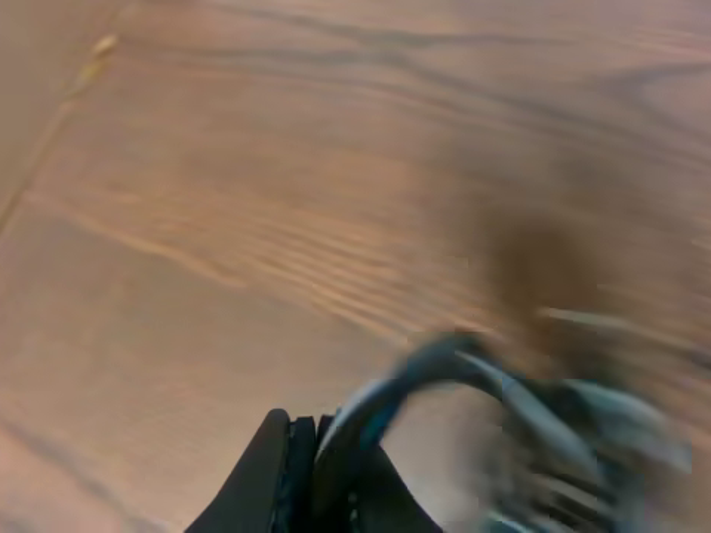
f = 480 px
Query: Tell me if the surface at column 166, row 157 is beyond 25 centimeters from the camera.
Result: yes
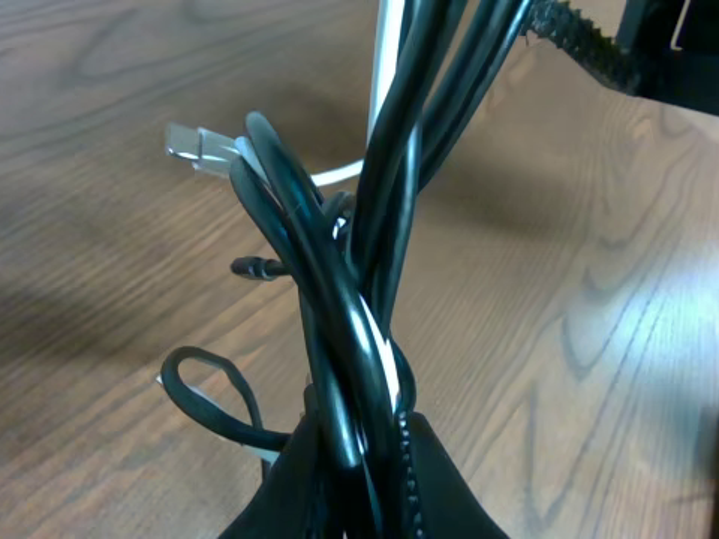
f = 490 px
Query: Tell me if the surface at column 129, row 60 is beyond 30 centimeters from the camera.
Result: yes
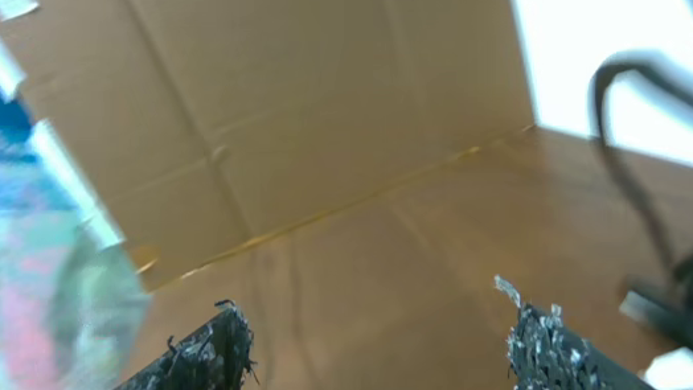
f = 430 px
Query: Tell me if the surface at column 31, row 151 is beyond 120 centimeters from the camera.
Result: no
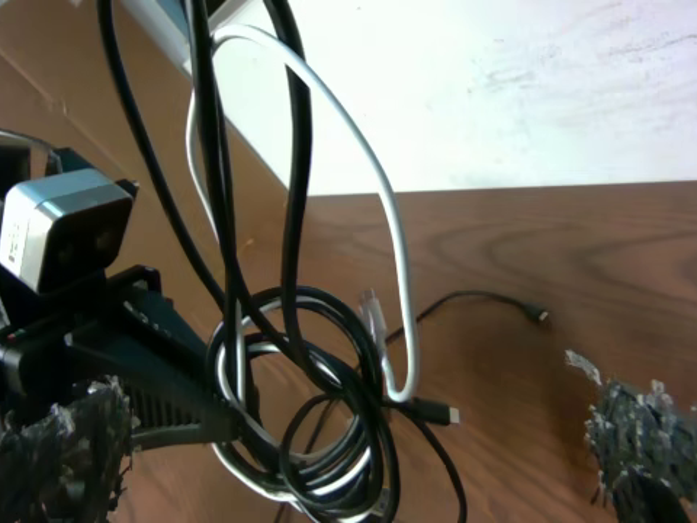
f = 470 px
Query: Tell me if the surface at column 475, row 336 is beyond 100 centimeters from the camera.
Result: no
